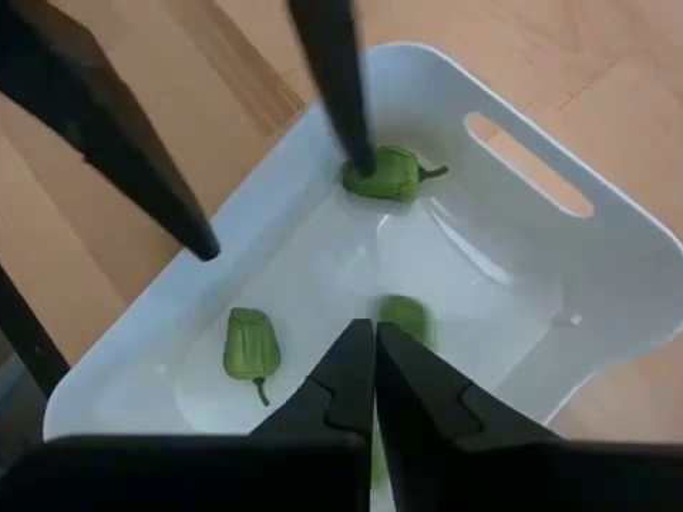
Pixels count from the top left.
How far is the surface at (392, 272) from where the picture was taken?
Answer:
9.1 inches
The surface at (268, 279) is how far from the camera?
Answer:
9.3 inches
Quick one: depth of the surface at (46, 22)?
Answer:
3.7 inches
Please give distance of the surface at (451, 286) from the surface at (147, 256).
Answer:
6.3 inches
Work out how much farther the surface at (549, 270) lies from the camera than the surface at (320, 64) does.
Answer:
4.5 inches
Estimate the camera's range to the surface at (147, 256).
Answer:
9.6 inches
